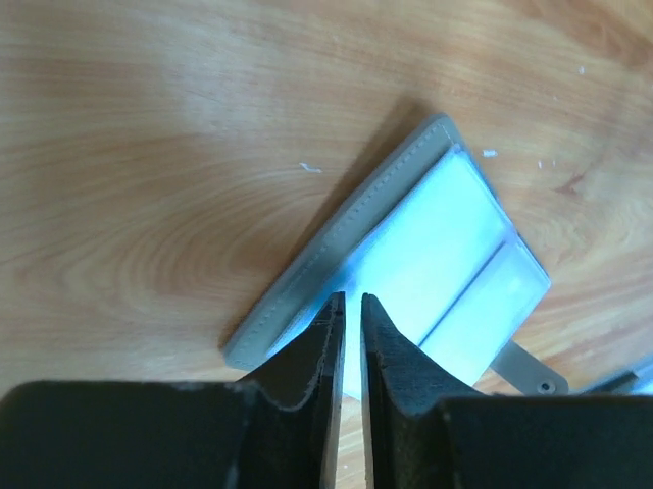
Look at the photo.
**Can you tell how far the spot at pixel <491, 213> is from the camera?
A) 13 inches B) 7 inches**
B) 7 inches

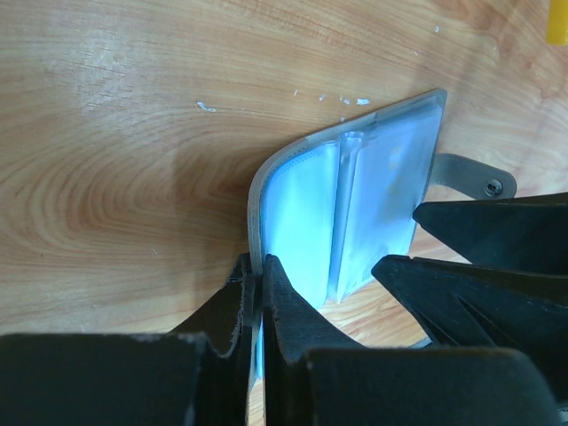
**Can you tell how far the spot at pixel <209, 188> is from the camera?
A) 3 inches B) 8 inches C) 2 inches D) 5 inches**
D) 5 inches

